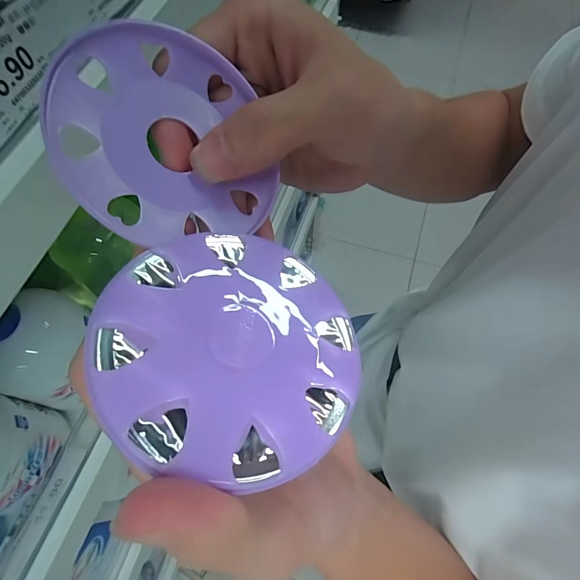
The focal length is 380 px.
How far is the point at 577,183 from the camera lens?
0.20 m

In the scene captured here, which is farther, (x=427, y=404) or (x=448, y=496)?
(x=427, y=404)

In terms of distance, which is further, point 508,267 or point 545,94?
point 545,94

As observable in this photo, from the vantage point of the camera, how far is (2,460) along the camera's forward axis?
0.27 m

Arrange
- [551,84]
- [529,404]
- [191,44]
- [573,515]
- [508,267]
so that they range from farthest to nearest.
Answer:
[551,84], [508,267], [529,404], [573,515], [191,44]

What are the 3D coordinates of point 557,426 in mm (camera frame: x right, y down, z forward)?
(129, 66, 185)

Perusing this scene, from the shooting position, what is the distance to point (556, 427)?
0.18 meters

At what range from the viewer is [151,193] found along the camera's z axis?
0.12m

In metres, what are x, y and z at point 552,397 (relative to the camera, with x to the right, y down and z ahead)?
(0.133, 0.054, 0.194)

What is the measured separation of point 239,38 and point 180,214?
0.221 ft

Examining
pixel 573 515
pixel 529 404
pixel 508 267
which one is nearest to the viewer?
pixel 573 515

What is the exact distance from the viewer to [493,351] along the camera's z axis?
0.798 ft

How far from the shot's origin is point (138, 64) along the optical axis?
0.401 feet

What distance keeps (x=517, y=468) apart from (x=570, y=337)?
72 millimetres

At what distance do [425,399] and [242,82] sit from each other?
25.8 centimetres

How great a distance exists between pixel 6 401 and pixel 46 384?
0.03 m

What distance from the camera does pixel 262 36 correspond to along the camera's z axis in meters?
0.14

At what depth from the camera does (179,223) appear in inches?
4.96

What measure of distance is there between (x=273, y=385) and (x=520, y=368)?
0.18 m

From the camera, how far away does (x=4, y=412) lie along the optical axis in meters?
0.28

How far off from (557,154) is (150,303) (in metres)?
0.25

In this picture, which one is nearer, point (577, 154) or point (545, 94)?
point (577, 154)

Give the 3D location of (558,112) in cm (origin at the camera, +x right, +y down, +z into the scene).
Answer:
(17.7, -11.7, 25.3)
